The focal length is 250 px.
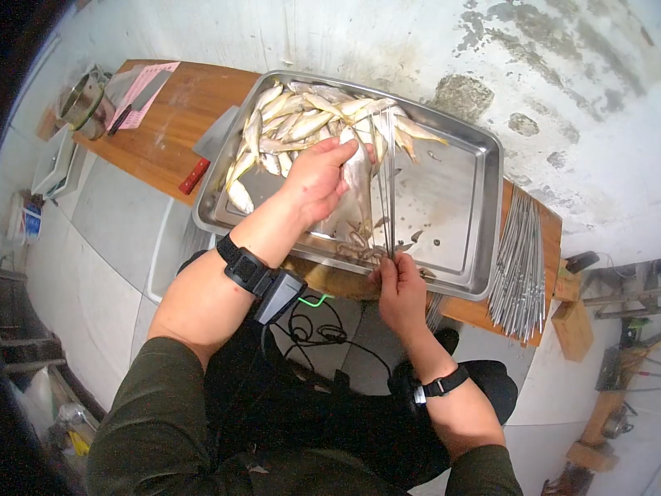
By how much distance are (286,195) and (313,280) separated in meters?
0.213

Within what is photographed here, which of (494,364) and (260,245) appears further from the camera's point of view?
(494,364)

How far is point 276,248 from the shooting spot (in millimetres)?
288

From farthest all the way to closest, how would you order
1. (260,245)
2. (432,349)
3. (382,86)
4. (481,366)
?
(382,86) → (481,366) → (432,349) → (260,245)

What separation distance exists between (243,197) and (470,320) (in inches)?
22.11

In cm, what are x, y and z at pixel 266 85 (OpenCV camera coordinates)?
(-16.5, -37.5, 49.2)

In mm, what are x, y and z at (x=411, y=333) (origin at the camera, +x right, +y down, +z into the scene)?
(107, 117, 318)

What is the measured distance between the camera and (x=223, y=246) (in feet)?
0.892

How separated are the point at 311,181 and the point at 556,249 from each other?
76.1 cm

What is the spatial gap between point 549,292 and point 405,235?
0.510 m

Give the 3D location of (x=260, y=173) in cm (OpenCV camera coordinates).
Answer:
(-15.2, -15.5, 50.7)

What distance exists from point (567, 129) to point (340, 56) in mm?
539

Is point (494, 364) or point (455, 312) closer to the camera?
point (494, 364)

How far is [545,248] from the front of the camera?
1.775 feet

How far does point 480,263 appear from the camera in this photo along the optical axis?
0.448 meters

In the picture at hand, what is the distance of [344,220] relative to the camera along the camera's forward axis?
0.473 m

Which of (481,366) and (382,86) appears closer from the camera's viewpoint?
(481,366)

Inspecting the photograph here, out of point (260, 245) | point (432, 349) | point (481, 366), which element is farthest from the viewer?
point (481, 366)

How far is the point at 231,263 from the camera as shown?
26.2 centimetres

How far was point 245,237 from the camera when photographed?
270 mm

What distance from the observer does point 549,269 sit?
0.532m

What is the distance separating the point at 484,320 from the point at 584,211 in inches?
19.60

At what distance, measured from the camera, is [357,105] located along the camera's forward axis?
0.486m
